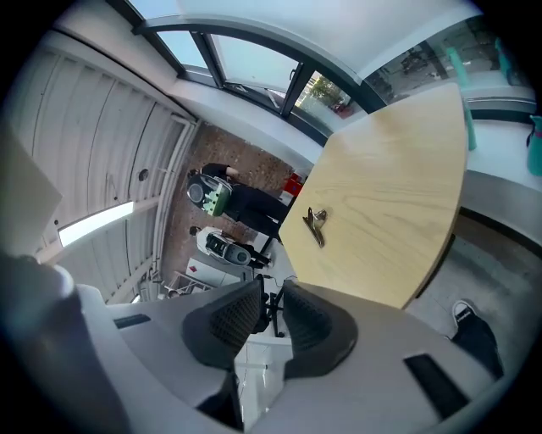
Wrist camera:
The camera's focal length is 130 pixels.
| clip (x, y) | [315, 225] |
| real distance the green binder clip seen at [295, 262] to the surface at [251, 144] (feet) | not found |
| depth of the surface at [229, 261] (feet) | 6.8 |
